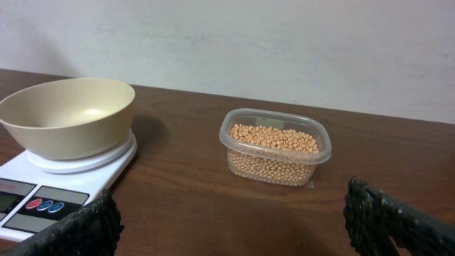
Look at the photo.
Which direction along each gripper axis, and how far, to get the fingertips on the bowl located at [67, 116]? Left 26.3 centimeters, then down 7.1 centimeters, then forward 27.6 centimeters
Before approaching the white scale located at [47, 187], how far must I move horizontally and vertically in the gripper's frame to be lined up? Left 22.3 centimeters, then down 11.6 centimeters
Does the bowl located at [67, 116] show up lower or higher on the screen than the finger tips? Higher
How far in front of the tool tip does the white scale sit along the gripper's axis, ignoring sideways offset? 15.5 centimeters
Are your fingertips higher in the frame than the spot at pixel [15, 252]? Yes
